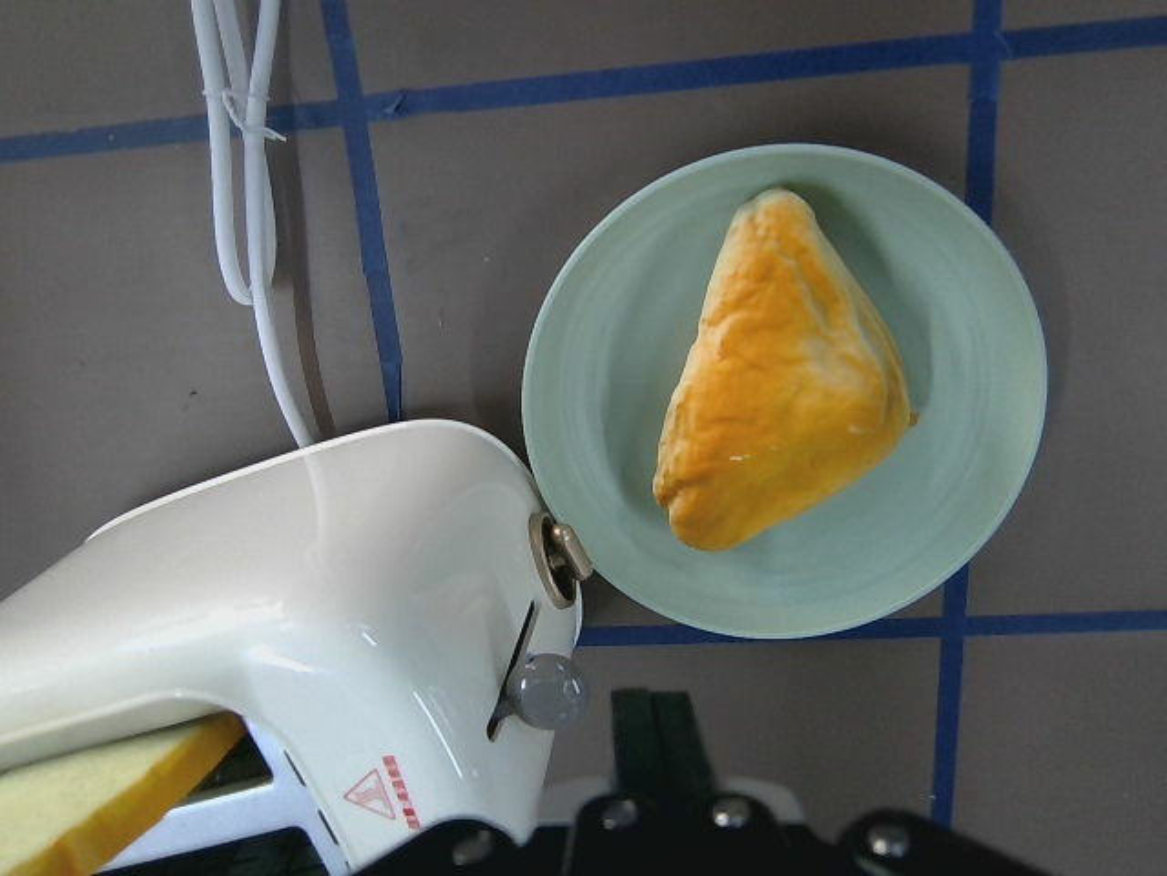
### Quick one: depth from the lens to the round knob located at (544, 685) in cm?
Roughly 24.5 centimetres from the viewpoint.

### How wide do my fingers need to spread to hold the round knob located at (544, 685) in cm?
I'd estimate 2.4 centimetres.

